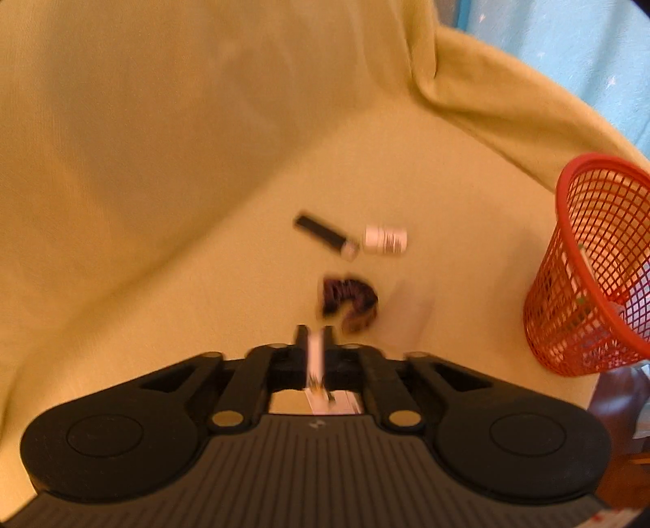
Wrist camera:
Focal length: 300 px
camera-to-spot at 461,58 distance (centimeters) = 36.8
distance camera to the spot at 366,103 (centimeters) = 42.5
sensor-to-spot at 244,39 distance (centimeters) = 21.9
the spot at 362,335 distance from lens (centimeters) = 27.9
depth reading for the spot at 462,72 (centimeters) = 38.6
distance the spot at 461,58 to the spot at 362,335 (centimeters) = 44.4
the spot at 244,39 → the spot at 366,103 length (centimeters) = 25.3
sensor-to-spot at 466,317 distance (centimeters) = 29.4
